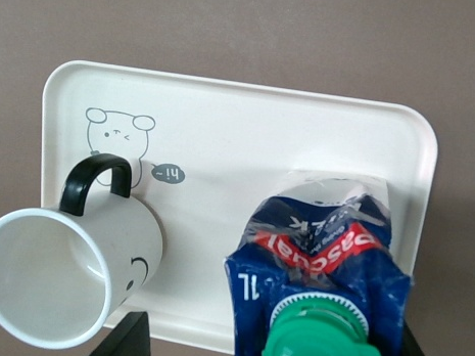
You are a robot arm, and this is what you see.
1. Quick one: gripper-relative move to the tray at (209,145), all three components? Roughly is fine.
Estimate: 2 in to the left, 3 in up and 6 in forward.
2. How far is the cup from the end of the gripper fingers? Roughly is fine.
I estimate 9 in.
